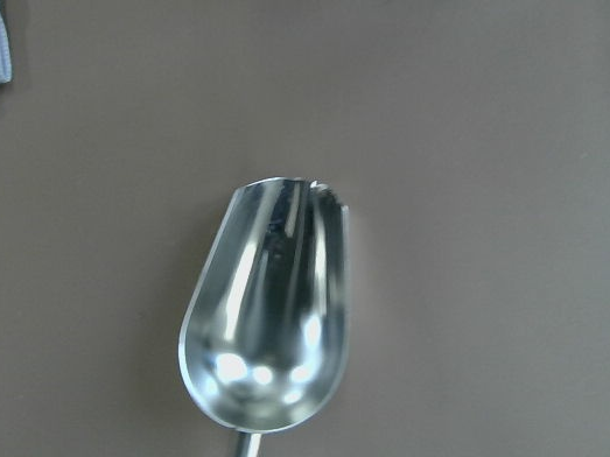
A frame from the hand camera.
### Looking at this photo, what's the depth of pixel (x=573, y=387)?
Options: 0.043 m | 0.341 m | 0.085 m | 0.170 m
0.341 m

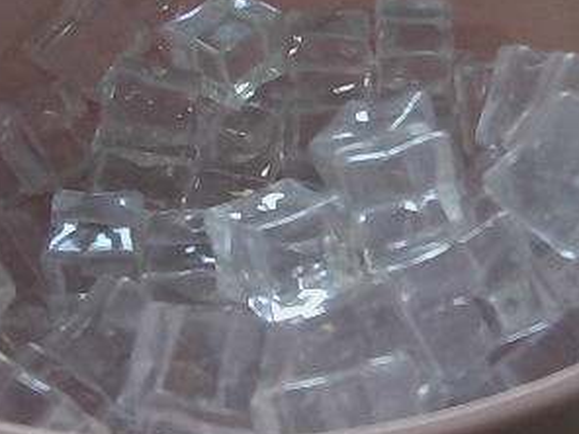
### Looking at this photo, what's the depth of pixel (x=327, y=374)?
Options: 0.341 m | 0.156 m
0.156 m

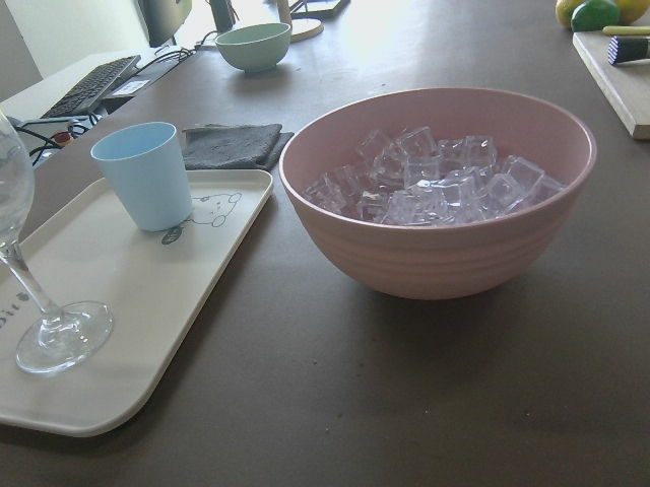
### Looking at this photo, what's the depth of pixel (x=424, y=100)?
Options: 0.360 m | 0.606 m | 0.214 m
0.360 m

